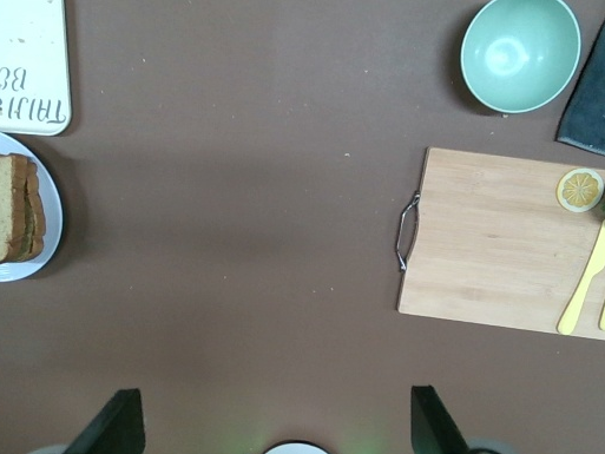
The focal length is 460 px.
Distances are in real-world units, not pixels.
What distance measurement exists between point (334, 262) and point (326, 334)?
11.5 cm

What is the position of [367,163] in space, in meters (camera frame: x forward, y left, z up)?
(0.613, -0.087, 0.086)

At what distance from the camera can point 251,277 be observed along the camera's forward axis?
66.9 cm

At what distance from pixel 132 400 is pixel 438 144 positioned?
53.7 centimetres

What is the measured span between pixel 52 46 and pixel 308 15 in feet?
1.110

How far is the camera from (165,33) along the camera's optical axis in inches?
23.12

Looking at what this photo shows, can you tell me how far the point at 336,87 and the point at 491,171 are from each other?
0.754 ft

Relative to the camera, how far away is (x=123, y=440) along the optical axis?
0.437 feet

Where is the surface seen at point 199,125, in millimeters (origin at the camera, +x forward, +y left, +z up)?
(615, 138, 137)

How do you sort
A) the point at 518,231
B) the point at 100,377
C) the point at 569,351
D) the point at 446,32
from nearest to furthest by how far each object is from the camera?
the point at 446,32
the point at 518,231
the point at 569,351
the point at 100,377

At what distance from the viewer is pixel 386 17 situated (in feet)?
1.849

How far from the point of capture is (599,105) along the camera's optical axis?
57.0 cm

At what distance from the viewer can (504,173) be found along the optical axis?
1.947 feet

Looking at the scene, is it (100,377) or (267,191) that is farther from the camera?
(100,377)

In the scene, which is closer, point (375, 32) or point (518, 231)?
point (375, 32)

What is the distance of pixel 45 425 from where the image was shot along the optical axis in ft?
2.516

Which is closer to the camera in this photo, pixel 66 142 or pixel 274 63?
pixel 274 63

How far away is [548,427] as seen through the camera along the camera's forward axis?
27.52 inches

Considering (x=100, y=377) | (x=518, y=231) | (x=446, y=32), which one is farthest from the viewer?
(x=100, y=377)

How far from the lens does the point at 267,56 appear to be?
586 mm

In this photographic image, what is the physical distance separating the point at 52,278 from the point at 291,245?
1.217 ft

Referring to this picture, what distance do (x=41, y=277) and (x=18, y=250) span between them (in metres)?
0.108

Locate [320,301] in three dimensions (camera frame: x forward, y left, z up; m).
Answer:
(0.671, -0.026, -0.109)
